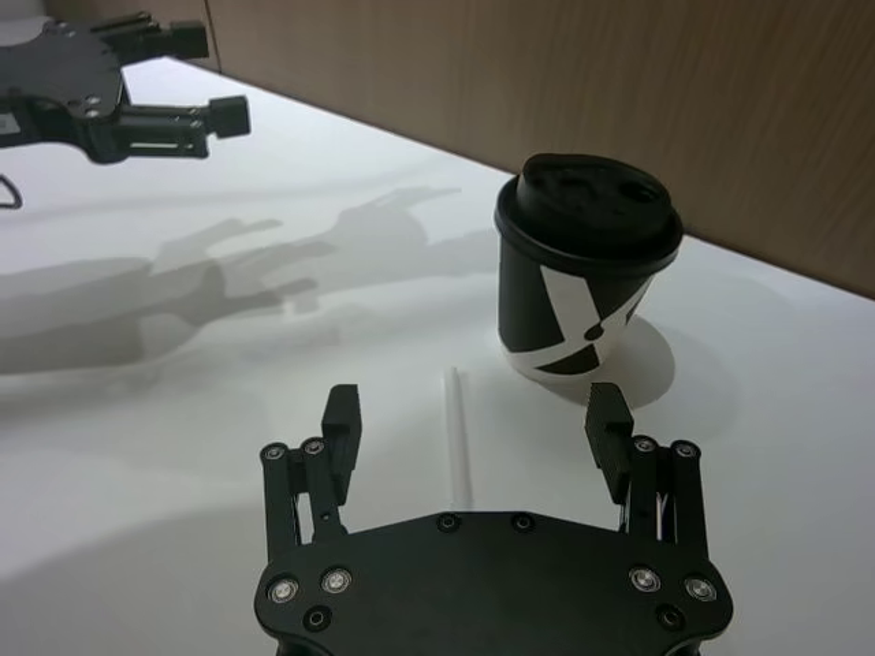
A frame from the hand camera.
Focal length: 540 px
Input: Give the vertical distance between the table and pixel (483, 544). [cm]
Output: 14.0
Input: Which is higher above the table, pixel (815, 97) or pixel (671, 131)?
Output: pixel (815, 97)
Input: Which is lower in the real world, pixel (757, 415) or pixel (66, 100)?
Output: pixel (757, 415)
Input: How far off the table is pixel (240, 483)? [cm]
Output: 0.0
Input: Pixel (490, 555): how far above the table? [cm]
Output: 14.0
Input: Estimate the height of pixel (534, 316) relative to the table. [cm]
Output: 5.4
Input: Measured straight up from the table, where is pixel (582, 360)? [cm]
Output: 2.6
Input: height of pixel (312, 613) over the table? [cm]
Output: 13.8
